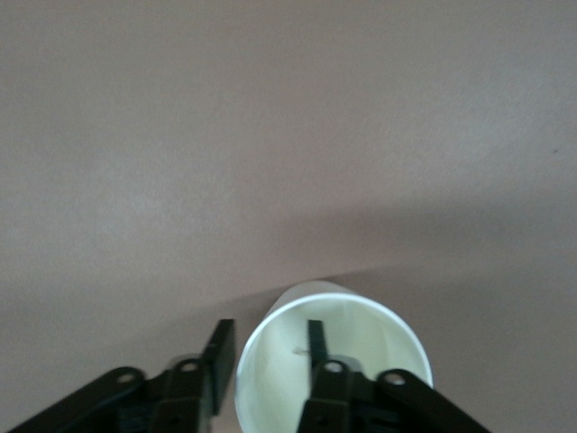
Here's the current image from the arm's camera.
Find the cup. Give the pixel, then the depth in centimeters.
361,329, 19.6 cm

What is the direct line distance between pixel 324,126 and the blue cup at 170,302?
No blue cup visible

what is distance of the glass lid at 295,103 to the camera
Glass lid not found

